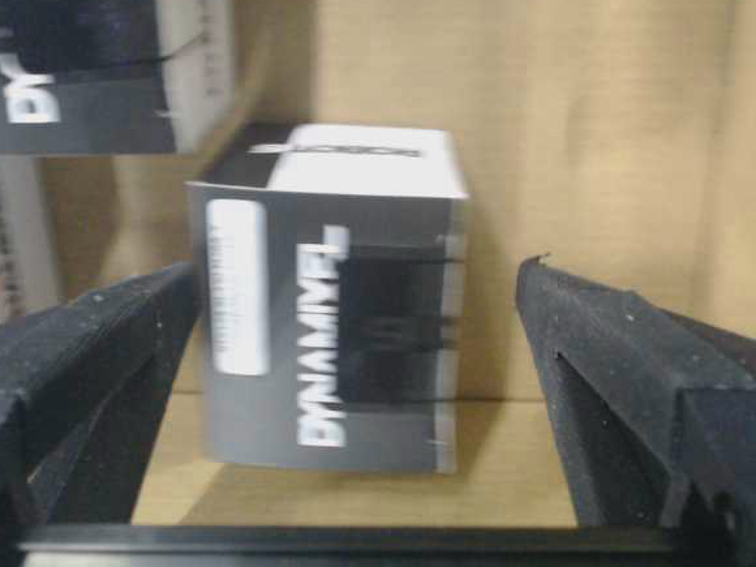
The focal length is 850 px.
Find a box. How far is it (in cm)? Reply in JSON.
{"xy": [333, 300], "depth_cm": 16.0}
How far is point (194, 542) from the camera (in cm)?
7.4
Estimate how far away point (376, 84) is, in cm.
19.2
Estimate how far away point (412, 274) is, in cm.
15.6
